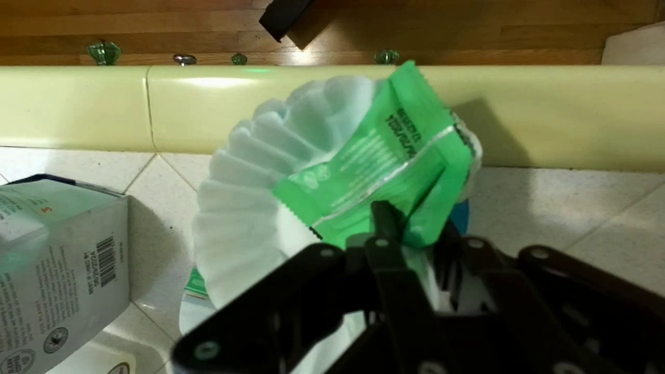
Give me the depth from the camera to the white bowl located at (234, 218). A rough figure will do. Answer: Around 19 cm
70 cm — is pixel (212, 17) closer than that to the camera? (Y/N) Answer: N
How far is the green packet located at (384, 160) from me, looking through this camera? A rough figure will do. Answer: Around 16 cm
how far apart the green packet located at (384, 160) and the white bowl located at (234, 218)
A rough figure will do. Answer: Around 8 cm
